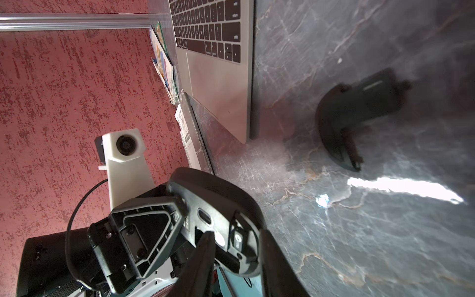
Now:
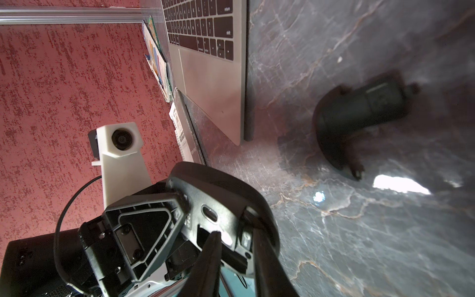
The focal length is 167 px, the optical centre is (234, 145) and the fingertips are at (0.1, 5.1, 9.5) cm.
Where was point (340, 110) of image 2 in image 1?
[340, 106]
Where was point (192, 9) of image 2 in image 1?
[201, 15]
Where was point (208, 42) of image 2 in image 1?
[216, 46]
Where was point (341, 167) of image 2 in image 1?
[342, 159]
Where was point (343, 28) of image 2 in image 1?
[342, 32]
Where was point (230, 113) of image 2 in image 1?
[237, 112]
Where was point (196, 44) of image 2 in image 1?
[204, 48]
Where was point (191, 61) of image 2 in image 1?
[198, 64]
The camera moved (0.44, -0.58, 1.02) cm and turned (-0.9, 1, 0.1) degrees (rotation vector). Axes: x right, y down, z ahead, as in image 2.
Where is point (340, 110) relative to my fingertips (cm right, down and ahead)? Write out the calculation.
Match in image 1: (340, 106)
Lens distortion: small
Corrected for the turn = (340, 106) rotated by (0.9, -1, -0.1) degrees = (336, 103)
Parallax in y = 103 - 110 = -7 px, too small to triangulate
Depth by eye ≈ 9.6 cm
Right of the camera = (x - centre x) * depth / focal length = (340 - 234) * 9.6 / 167 = 6.1 cm
Down from the camera = (y - centre y) * depth / focal length = (110 - 145) * 9.6 / 167 = -2.0 cm
Offset = (right, down, depth) - fingertips = (6.1, -2.0, 9.6) - (0.1, 5.1, 9.5) = (6.0, -7.1, 0.1) cm
Between the fingers? no
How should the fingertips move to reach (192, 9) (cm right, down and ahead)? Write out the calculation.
Match in image 1: (201, 15)
Lens distortion: small
Corrected for the turn = (201, 15) rotated by (0.9, -1, -0.1) degrees = (197, 10)
Parallax in x = 197 - 192 = 5 px, too small to triangulate
Depth by eye ≈ 21.9 cm
Right of the camera ≈ -5.5 cm
Down from the camera ≈ -16.6 cm
Offset = (right, down, depth) - fingertips = (-5.5, -16.6, 21.9) - (0.1, 5.1, 9.5) = (-5.6, -21.7, 12.4) cm
Between the fingers? no
